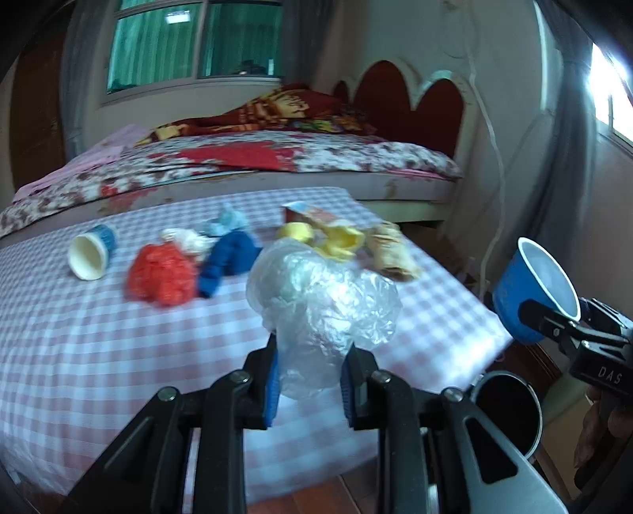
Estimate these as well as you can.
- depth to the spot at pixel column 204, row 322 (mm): 228
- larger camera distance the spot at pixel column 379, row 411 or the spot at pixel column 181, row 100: spot at pixel column 181, row 100
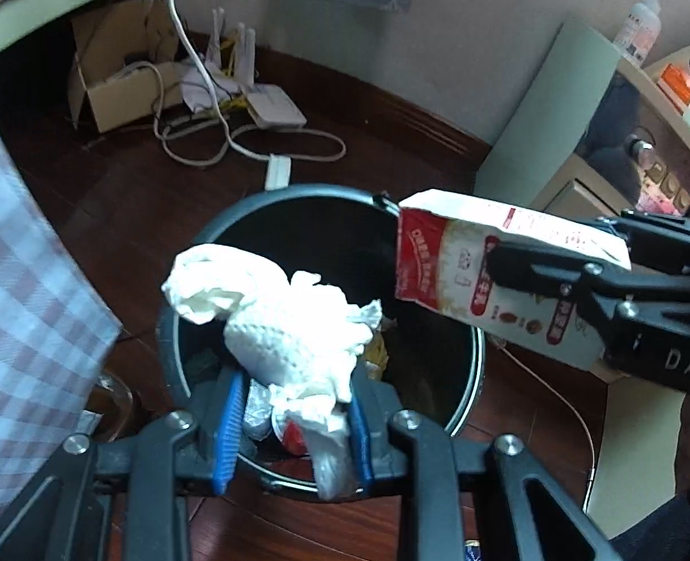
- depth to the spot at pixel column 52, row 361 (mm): 137
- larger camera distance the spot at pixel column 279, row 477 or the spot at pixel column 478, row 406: spot at pixel column 478, row 406
